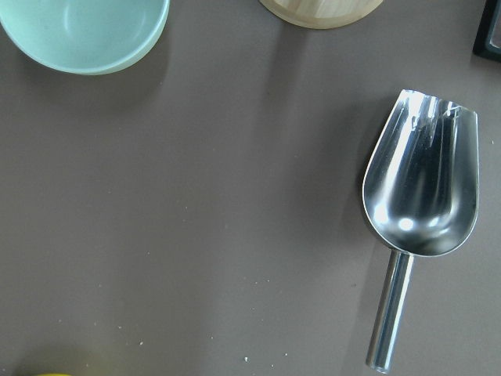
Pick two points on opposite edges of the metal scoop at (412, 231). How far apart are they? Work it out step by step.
True size ≈ 7.8 cm
Opposite edges: (375, 230), (469, 233)
Apparent size = sqrt((469 - 375)^2 + (233 - 230)^2) = 94 px
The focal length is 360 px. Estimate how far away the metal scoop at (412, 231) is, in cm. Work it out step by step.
Distance from the camera = focal length * true size / apparent size = 360 * 7.8 / 94 = 29.9 cm
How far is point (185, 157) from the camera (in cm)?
33.3
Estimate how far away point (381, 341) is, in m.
0.282
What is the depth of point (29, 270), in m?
0.332
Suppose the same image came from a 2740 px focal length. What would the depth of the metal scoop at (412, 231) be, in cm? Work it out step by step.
Distance from the camera = focal length * true size / apparent size = 2740 * 7.8 / 94 = 227.4 cm
